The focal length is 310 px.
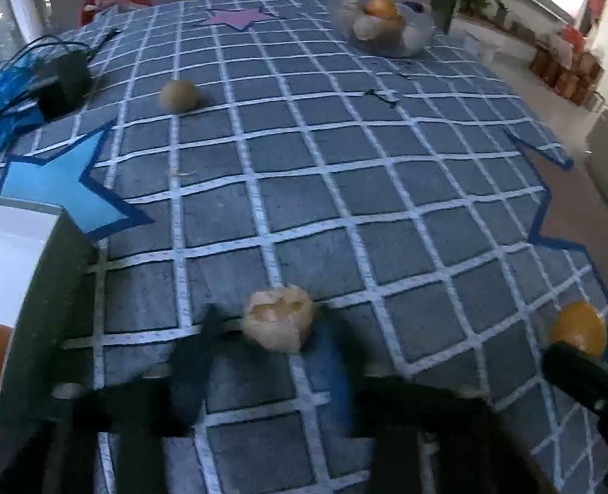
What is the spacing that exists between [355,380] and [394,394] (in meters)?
0.01

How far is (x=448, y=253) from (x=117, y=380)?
0.17m

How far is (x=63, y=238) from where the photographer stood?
10.6 centimetres

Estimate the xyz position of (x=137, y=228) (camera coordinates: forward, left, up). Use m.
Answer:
(0.141, 0.086, 0.009)

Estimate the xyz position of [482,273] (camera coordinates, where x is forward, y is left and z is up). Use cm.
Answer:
(14.9, -10.0, -1.5)

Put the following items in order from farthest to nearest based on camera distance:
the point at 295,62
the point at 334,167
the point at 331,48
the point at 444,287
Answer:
1. the point at 331,48
2. the point at 295,62
3. the point at 334,167
4. the point at 444,287

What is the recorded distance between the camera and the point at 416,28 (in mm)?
253

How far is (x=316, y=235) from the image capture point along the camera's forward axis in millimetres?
150

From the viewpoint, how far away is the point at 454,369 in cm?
12.2

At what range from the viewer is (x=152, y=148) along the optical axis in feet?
0.56

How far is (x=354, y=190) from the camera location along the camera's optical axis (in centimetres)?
16.8

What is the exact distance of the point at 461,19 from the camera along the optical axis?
157.0 centimetres

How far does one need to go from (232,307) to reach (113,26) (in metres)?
0.47

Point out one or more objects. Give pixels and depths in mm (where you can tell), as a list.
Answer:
- brown round fruit (177,95): 179 mm
- clear bowl (416,38)
- orange (578,334)
- checked tablecloth (324,175): 172 mm
- black adapter (62,80): 168 mm

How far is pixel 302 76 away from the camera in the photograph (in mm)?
229

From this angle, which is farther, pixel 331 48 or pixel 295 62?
pixel 331 48

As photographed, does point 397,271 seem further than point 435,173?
No

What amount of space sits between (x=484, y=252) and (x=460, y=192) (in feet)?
0.14
